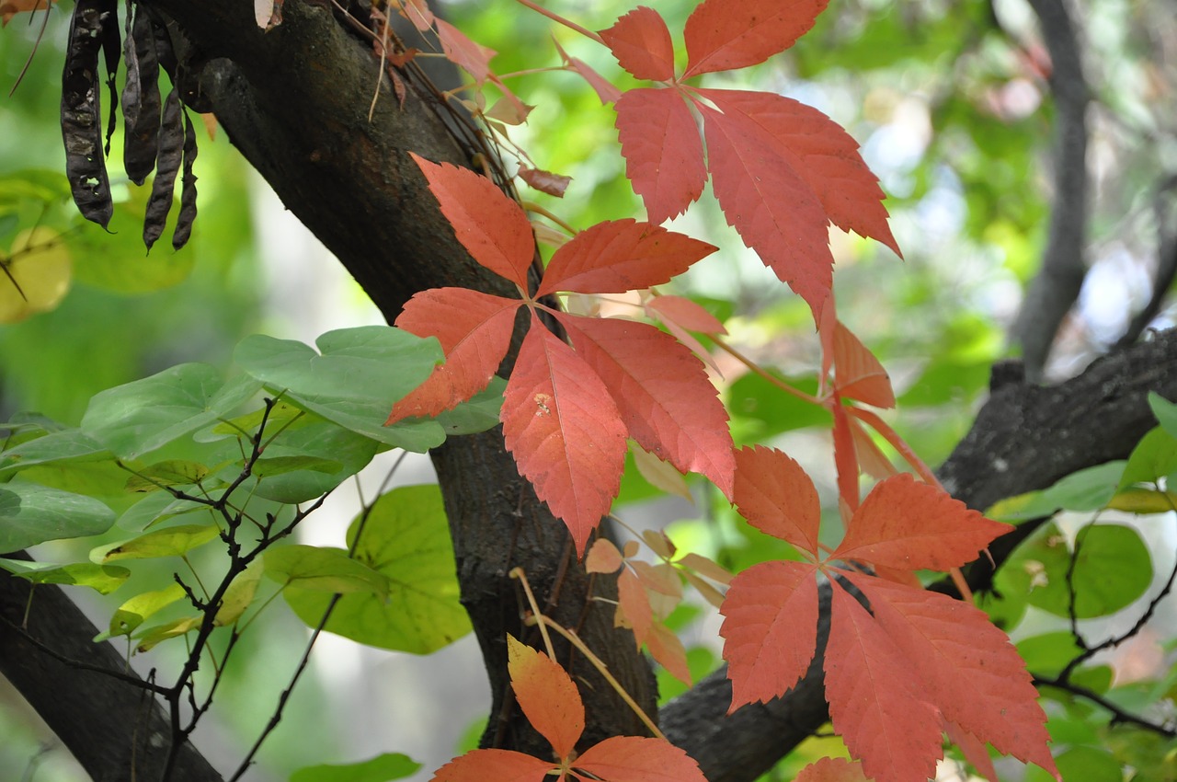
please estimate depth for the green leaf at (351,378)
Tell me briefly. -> About 453 mm.
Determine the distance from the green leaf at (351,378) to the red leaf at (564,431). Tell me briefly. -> My estimate is 84 mm.
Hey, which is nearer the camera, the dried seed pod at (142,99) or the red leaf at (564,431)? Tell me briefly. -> The red leaf is nearer the lens.
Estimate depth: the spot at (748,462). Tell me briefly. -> Roughly 544 mm.
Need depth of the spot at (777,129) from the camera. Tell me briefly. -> It's roughly 527 mm from the lens.
